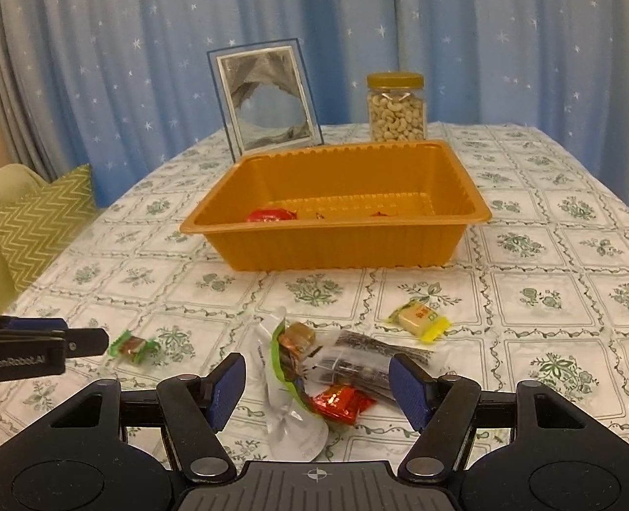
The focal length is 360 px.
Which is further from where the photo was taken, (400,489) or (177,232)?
(177,232)

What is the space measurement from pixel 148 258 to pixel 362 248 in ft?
0.84

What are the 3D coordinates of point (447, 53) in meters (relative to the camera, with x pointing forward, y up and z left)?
(0.748, 0.489, -0.317)

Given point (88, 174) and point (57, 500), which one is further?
point (88, 174)

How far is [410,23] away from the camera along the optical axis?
2.233ft

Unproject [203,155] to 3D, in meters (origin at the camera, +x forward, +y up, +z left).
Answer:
(0.738, 0.213, 0.234)

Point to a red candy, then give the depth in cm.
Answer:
(342, 403), 19.4 cm

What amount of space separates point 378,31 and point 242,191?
54.6 cm

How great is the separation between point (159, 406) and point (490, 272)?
30.1 cm

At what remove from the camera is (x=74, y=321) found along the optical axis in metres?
0.32

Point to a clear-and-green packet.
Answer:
(286, 390)

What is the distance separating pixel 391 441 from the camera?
0.619 ft

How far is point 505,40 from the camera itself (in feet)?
2.12

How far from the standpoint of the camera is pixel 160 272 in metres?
0.38

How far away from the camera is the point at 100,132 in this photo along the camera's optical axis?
3.477 ft

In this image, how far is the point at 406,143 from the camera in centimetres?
43.7

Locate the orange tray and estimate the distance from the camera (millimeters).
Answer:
[337,247], 317 millimeters

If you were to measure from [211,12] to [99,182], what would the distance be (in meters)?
0.73

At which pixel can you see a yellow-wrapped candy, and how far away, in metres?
(419, 321), 0.255 metres

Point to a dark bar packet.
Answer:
[357, 358]

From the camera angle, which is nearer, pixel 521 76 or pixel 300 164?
pixel 300 164

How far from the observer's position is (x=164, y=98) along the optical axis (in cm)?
93.5
